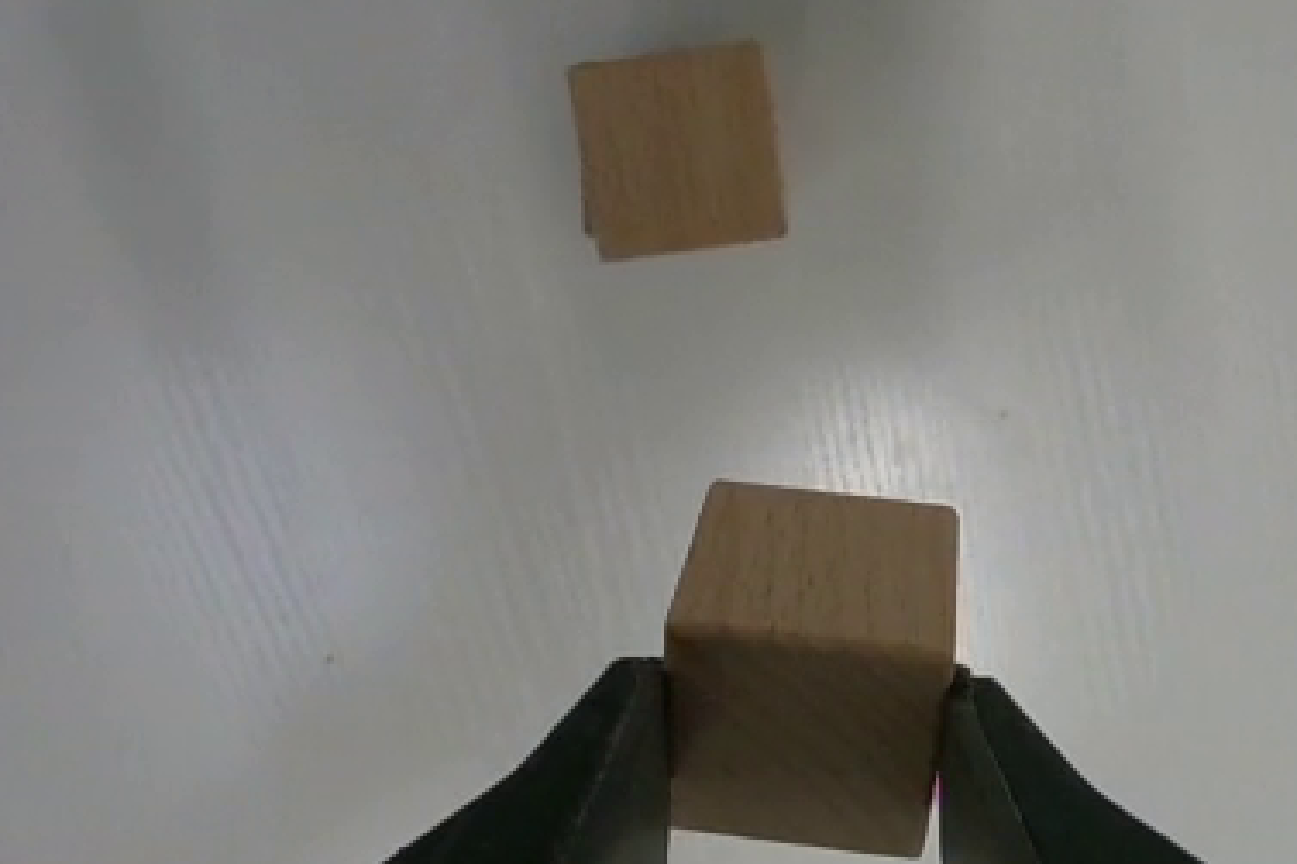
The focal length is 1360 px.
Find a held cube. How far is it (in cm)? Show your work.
Location: (817, 607)
Opposite edges: (789, 842), (827, 493)
Size in the image = sqrt((827 - 789)^2 + (842 - 493)^2) = 351 px
True size: about 3.9 cm
Depth = focal length * true size / size in the image = 1360 * 3.9 / 351 = 15.1 cm
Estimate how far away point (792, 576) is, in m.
0.144
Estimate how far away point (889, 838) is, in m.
0.148
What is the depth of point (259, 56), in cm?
28.2
